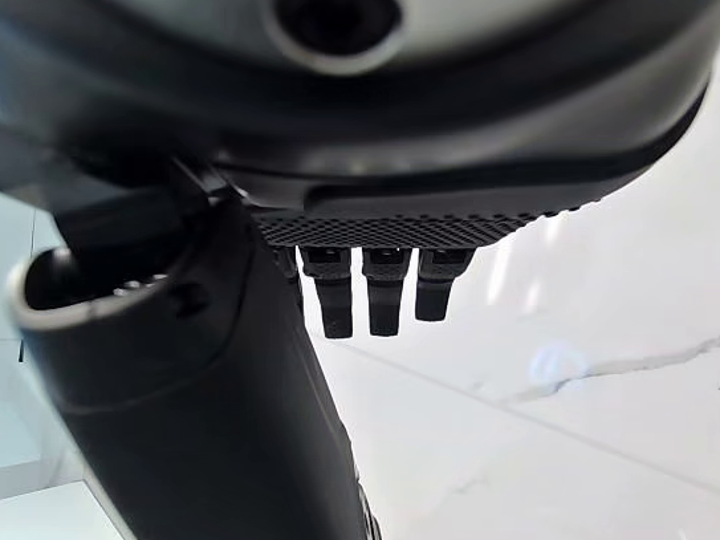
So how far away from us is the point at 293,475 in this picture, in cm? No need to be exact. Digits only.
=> 6
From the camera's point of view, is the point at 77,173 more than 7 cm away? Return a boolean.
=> false
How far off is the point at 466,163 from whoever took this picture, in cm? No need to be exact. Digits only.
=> 7
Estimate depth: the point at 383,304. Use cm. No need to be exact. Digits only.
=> 18
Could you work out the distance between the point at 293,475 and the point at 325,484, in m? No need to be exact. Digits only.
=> 0.01
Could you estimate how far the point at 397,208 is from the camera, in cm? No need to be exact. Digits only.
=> 8
